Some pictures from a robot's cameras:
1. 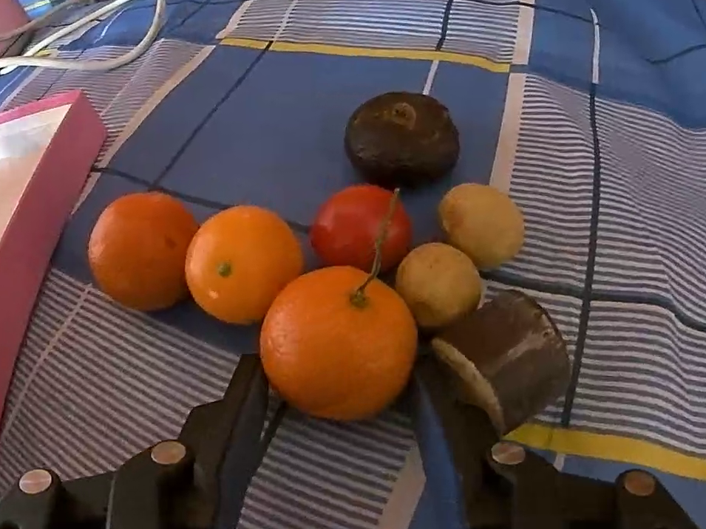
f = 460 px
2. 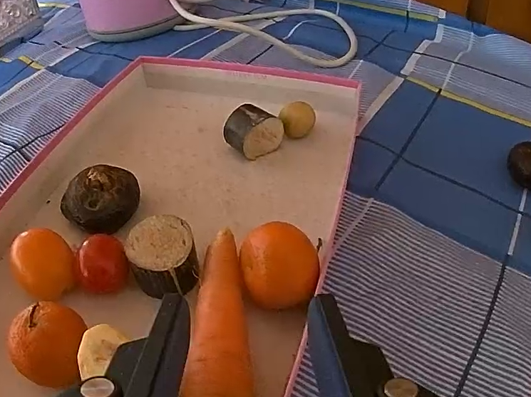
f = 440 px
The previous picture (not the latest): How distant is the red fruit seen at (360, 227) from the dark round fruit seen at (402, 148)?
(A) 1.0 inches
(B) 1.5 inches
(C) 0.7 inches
(B) 1.5 inches
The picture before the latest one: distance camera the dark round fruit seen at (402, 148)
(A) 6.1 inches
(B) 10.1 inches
(A) 6.1 inches
